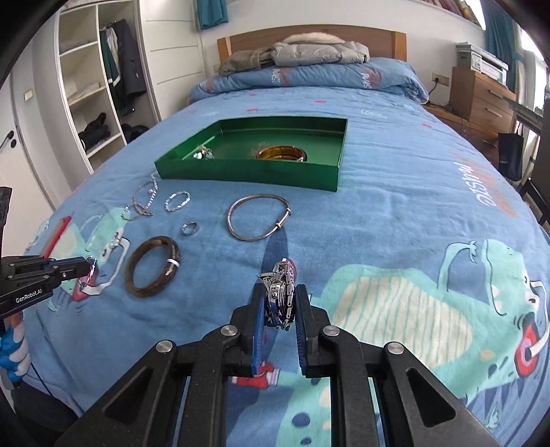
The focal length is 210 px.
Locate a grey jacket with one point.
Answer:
[309,52]

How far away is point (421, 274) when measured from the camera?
0.148 m

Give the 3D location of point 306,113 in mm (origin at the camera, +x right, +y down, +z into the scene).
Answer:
(74, -347, 532)

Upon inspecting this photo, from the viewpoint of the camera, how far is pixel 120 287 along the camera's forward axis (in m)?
0.185

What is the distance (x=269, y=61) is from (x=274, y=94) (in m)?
0.469

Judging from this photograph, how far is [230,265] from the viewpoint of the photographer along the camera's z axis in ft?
0.608

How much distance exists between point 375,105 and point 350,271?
75.5cm

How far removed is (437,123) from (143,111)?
6.052 feet

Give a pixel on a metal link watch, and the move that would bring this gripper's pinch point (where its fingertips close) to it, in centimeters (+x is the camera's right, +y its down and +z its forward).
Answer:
(280, 292), offset (-0.1, -0.6, -2.1)

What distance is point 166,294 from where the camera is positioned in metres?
0.173

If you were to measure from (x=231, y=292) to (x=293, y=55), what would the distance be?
1342 millimetres

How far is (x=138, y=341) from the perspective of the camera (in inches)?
5.53

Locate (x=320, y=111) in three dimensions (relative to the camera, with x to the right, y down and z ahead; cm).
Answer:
(11.8, -35.6, 53.2)

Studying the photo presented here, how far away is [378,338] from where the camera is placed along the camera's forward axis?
0.418 ft

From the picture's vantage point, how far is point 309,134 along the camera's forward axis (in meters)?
0.386

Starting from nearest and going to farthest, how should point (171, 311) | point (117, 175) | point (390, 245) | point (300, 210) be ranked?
1. point (171, 311)
2. point (390, 245)
3. point (300, 210)
4. point (117, 175)

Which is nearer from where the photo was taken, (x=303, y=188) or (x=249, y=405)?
(x=249, y=405)

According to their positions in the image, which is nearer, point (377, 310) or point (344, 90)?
point (377, 310)

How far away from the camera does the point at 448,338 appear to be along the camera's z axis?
11.5 centimetres
